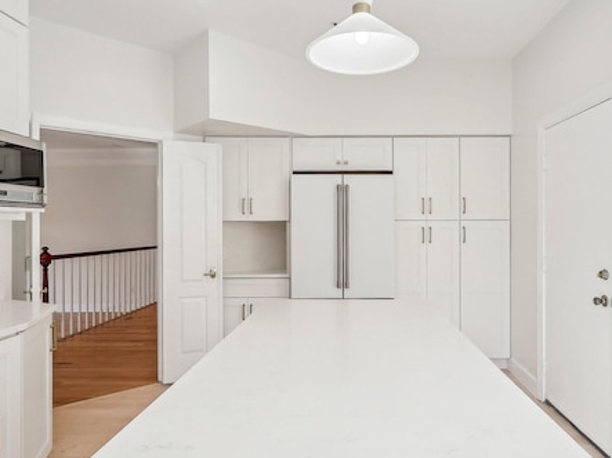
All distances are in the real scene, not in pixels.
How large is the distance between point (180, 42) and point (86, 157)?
483 cm

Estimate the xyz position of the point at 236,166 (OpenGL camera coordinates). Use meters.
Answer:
(-0.60, 0.56, -4.28)

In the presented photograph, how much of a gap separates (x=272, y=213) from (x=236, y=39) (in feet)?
4.81

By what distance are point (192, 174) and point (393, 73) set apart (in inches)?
76.0

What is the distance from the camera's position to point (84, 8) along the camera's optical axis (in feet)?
10.5

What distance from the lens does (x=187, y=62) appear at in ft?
12.6

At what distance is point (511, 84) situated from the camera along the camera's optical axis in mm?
3993

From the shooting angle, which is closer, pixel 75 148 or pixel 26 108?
pixel 26 108

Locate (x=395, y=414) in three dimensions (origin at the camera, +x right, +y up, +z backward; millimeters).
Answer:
(206, -422, -1066)

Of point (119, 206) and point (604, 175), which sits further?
point (119, 206)

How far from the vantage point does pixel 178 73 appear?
12.9 ft

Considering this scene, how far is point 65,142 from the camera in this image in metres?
7.20

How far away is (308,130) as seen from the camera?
4.17 meters

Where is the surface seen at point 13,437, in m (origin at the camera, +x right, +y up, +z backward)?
(-1.29, -0.93, -2.22)

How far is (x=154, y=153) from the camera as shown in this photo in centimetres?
777

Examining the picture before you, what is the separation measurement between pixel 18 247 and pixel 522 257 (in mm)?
3641

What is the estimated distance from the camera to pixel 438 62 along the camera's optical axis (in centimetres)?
408

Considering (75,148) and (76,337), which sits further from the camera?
(75,148)

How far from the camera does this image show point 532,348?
140 inches

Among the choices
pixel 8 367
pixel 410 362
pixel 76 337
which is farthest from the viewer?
pixel 76 337

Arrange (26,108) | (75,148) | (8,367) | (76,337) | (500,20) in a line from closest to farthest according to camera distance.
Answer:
(8,367) → (26,108) → (500,20) → (76,337) → (75,148)

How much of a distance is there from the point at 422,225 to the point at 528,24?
179 centimetres

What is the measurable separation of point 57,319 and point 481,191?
18.7 feet
